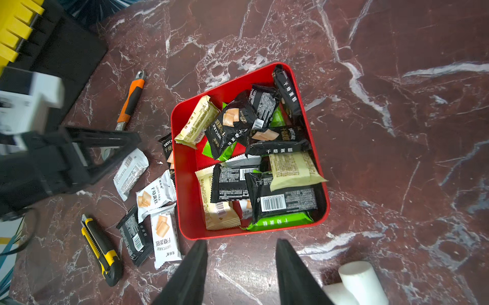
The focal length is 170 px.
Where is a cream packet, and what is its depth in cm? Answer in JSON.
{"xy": [206, 111], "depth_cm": 26.0}
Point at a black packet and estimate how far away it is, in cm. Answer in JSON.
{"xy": [138, 240], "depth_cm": 29.9}
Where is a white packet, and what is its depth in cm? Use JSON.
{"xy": [135, 164], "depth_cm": 33.2}
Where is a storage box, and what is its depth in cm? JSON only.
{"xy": [191, 161], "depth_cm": 28.6}
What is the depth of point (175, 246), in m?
0.276
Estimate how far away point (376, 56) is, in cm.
23.0
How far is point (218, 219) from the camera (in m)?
0.258
